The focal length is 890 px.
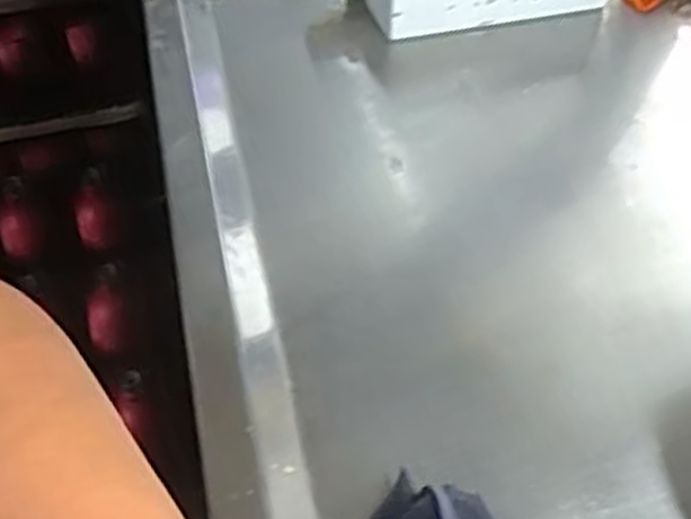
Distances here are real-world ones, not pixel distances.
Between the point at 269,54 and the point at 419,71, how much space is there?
0.110 metres

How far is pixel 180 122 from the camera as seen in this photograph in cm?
54.1

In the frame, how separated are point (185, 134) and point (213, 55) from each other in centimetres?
14.7

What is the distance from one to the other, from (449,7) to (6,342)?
0.426 meters

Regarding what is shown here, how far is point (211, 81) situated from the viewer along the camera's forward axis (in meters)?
0.682

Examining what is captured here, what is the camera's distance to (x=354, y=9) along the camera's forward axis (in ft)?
2.126

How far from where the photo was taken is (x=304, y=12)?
66.3cm

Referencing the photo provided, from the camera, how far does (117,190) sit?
1118 millimetres

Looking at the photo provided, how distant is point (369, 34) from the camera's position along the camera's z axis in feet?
2.136

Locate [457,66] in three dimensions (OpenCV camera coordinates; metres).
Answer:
(0.084, -0.143, 0.660)

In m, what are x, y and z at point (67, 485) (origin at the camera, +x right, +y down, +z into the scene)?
(-0.073, 0.061, 0.246)

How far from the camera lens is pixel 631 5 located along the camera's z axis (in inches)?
26.86

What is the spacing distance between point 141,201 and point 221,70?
470 mm

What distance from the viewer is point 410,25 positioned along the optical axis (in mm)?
616

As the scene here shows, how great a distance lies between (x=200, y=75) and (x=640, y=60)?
35.0 centimetres

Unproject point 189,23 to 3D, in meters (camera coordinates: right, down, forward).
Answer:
(-0.107, -0.166, 0.653)

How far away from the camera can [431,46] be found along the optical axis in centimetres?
63.6
